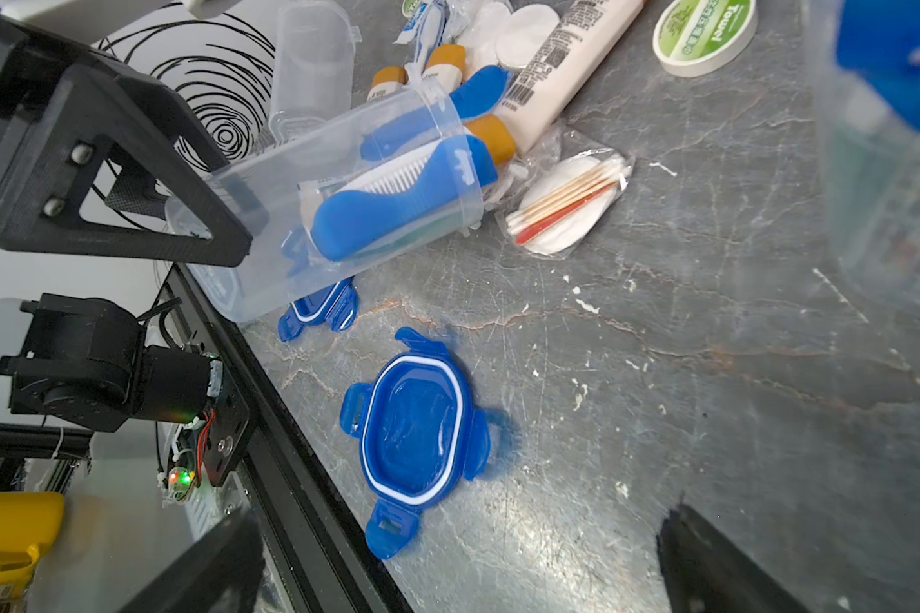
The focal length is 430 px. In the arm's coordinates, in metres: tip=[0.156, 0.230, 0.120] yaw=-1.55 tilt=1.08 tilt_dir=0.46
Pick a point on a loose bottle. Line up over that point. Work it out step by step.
Loose bottle: pixel (583, 44)
Going straight down, the gripper lands at: (638, 523)
Gap right in the image ≈ 0.019 m (measured in the arm's xy plane; from this camera angle, the point appears left of the landing spot)
Gap up in the image ≈ 0.220 m
Image right, in the arm's axes = (cos(yaw), sin(yaw)) = (cos(-1.55), sin(-1.55)) = (0.021, -1.000)
Image up, in the arm's axes = (-sin(yaw), cos(yaw)) = (1.000, 0.021)
Move = gap right * image right + gap up * image up = 0.019 * (0.021, -1.000) + 0.220 * (1.000, 0.021) = (0.220, -0.014) m
Goal = tip + move = (0.156, 0.230) + (0.220, -0.014) = (0.376, 0.216) m
Distance to move = sqrt(0.220^2 + (-0.014)^2) = 0.220 m
Lined up before the move (within 0.02 m)? 0.220 >= 0.02, so no
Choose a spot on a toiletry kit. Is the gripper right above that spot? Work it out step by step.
Toiletry kit: pixel (392, 205)
Going straight down, the gripper lands at: (638, 523)
Gap right in the image ≈ -0.065 m
Gap up in the image ≈ 0.125 m
Image right, in the arm's axes = (cos(yaw), sin(yaw)) = (cos(-1.55), sin(-1.55)) = (0.021, -1.000)
Image up, in the arm's axes = (-sin(yaw), cos(yaw)) = (1.000, 0.021)
Move = gap right * image right + gap up * image up = -0.065 * (0.021, -1.000) + 0.125 * (1.000, 0.021) = (0.124, 0.068) m
Goal = tip + move = (0.156, 0.230) + (0.124, 0.068) = (0.280, 0.298) m
Distance to move = sqrt(0.124^2 + 0.068^2) = 0.141 m
Lined up (within 0.02 m)? 0.141 >= 0.02, so no
